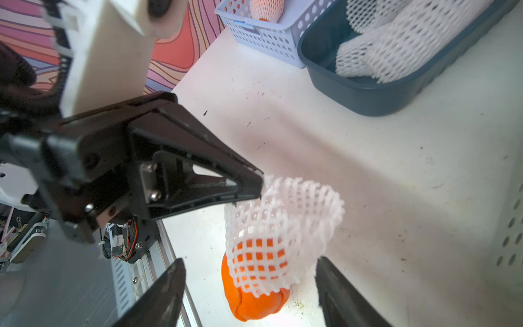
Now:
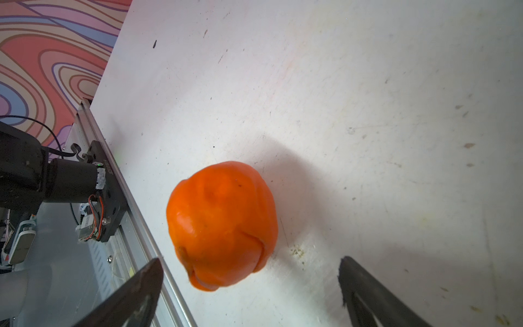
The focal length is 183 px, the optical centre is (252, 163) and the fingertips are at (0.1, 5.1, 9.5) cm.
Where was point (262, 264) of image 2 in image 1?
[280, 308]
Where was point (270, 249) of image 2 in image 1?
[286, 298]
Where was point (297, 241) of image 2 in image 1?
[300, 296]
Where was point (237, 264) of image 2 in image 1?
[269, 305]
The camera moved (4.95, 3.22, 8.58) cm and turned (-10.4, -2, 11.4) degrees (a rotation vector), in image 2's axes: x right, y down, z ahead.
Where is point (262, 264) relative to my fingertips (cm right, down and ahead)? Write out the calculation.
Match in image 1: (280, 308)
Lens distortion: small
Without the rotation = (280, 308) rotated by (10.4, 2, -11.4) degrees = (305, 254)
Disparity in x = 305 - 262 = 43 px
Pixels from centre = 305 - 252 = 53 px
Depth = (focal length * move right - pixels from centre * move ahead) / disparity = (183 * 4.95 - 53 * 8.58) / 43 = (905.85 - 454.74) / 43 = 451.11 / 43 = 10.5 cm
Right of the camera ~ 0.6 cm
Down from the camera ~ 5.4 cm
From the fingertips = (right, down, depth) - fingertips = (0.6, 5.4, 10.5) - (0.1, 5.1, 9.5) = (0.5, 0.3, 1.0) cm
Between the fingers? maybe
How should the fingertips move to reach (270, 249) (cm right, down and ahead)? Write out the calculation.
Match in image 1: (286, 298)
Lens distortion: small
Without the rotation = (286, 298) rotated by (10.4, 2, -11.4) degrees = (309, 245)
Disparity in x = 309 - 270 = 39 px
Pixels from centre = 309 - 252 = 57 px
Depth = (focal length * move right - pixels from centre * move ahead) / disparity = (183 * 4.95 - 57 * 8.58) / 39 = (905.85 - 489.06) / 39 = 416.79 / 39 = 10.7 cm
Right of the camera ~ 1.0 cm
Down from the camera ~ 4.7 cm
From the fingertips = (right, down, depth) - fingertips = (1.0, 4.7, 10.7) - (0.1, 5.1, 9.5) = (0.9, -0.4, 1.2) cm
Between the fingers? maybe
